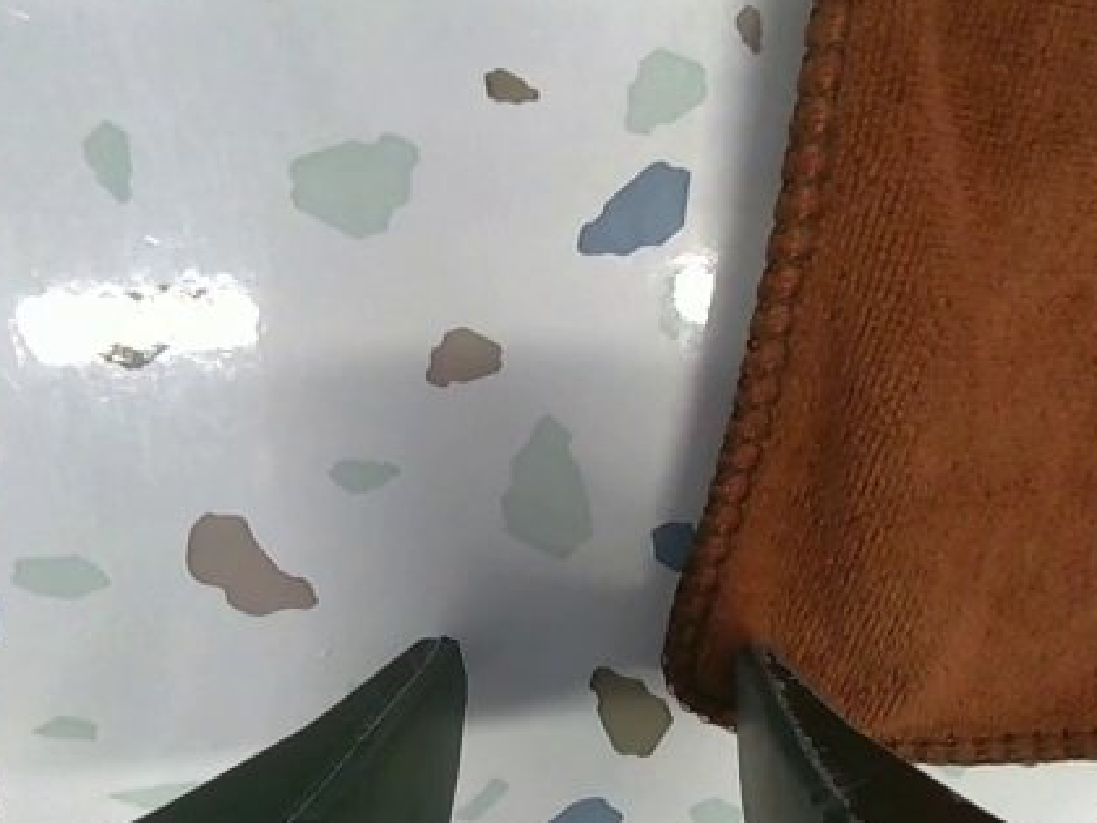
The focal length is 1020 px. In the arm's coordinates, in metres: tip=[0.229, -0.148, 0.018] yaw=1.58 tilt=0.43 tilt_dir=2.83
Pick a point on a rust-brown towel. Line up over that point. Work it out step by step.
Rust-brown towel: at (1095, 466)
Going straight down, the gripper lands at: (589, 631)
Gap right in the image ≈ 0.075 m
Gap up in the image ≈ 0.026 m
Image right, in the arm's axes = (cos(yaw), sin(yaw)) = (cos(1.58), sin(1.58)) = (-0.009, 1.000)
Image up, in the arm's axes = (-sin(yaw), cos(yaw)) = (-1.000, -0.009)
Move = gap right × image right + gap up × image up = 0.075 × (-0.009, 1.000) + 0.026 × (-1.000, -0.009) = (-0.027, 0.075) m
New position = tip + move = (0.229, -0.148) + (-0.027, 0.075) = (0.202, -0.073) m
Length of the move = √((-0.027)² + 0.075²) = 0.080 m
Lined up before moving (within 0.02 m)? 0.080 ≥ 0.02, so no
